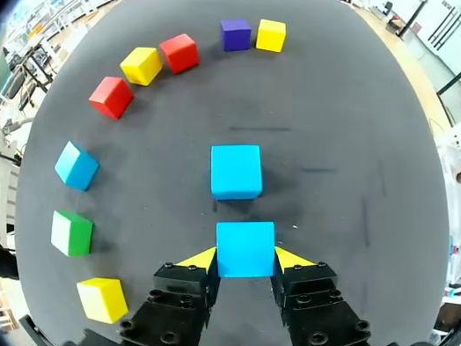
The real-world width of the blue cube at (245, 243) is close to 3.0 centimetres.
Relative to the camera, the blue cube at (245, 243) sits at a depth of 9.5 centimetres.
